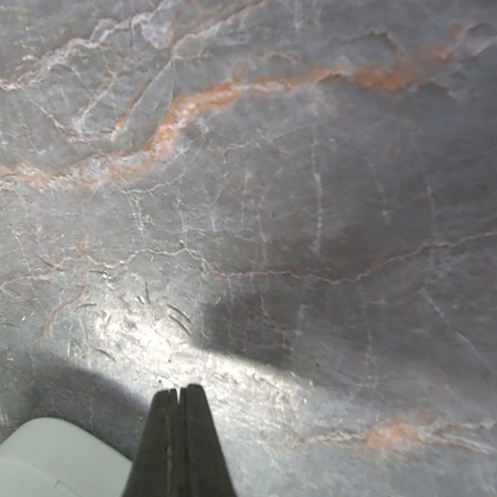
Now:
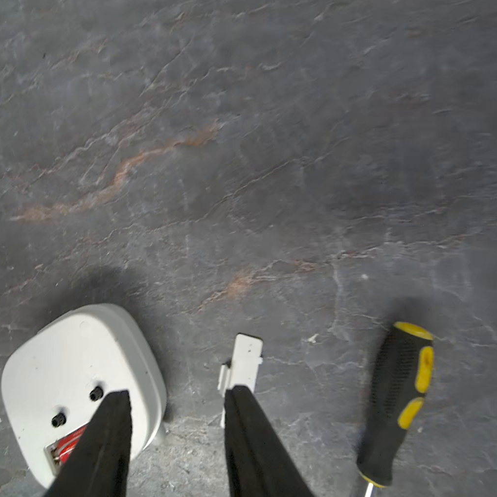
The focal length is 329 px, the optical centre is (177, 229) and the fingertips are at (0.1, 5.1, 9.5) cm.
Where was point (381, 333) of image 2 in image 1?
out of view
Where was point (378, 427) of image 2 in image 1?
out of view
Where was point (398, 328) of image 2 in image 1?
out of view
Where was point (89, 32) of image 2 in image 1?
out of view
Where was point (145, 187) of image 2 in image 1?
[223, 174]
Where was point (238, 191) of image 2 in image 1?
[469, 241]
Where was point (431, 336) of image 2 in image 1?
out of view
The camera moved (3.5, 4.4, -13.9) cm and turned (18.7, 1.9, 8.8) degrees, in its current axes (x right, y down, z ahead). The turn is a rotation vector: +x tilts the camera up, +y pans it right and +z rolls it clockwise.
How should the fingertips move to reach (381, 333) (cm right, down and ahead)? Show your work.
Same point in image 1: out of view, so can't triangulate
Estimated depth ≈ 19.9 cm
Right of the camera ≈ 12.4 cm
Down from the camera ≈ 5.9 cm
Offset = (right, down, depth) − fingertips = (12.4, 5.9, 19.9) − (0.1, 5.1, 9.5) = (12.3, 0.8, 10.4) cm
Between the fingers? no
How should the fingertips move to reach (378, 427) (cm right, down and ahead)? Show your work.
Same point in image 1: out of view, so can't triangulate
Estimated depth ≈ 18.3 cm
Right of the camera ≈ 11.2 cm
Down from the camera ≈ 10.3 cm
Offset = (right, down, depth) − fingertips = (11.2, 10.3, 18.3) − (0.1, 5.1, 9.5) = (11.1, 5.2, 8.8) cm
Between the fingers? no
